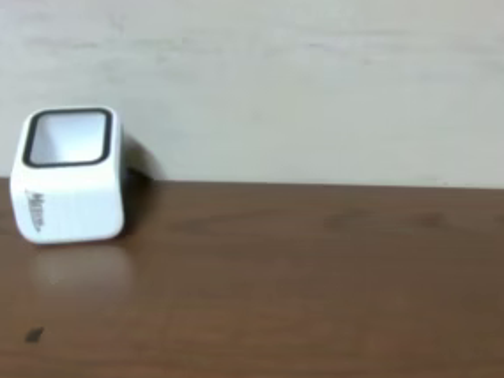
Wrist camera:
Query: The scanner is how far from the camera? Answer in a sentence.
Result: It's roughly 456 millimeters from the lens.
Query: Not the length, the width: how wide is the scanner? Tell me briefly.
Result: Just about 86 millimeters.
